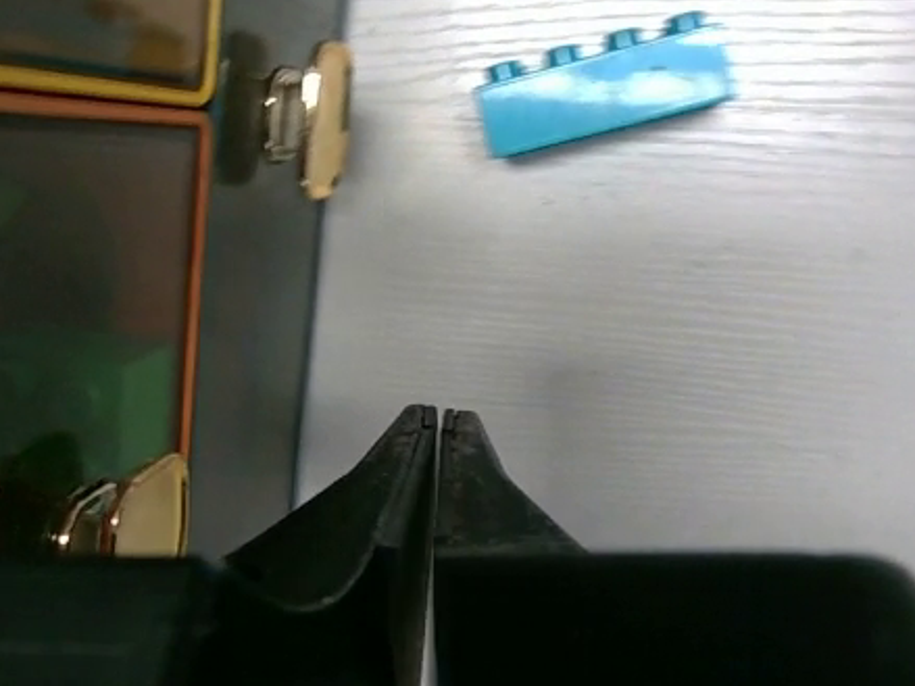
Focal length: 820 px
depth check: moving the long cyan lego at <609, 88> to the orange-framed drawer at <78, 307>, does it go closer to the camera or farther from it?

closer

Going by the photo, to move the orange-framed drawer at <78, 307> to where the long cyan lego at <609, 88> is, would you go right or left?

right

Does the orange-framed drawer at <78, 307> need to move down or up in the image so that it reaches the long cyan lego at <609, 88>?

up

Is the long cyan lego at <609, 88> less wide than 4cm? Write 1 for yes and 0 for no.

1

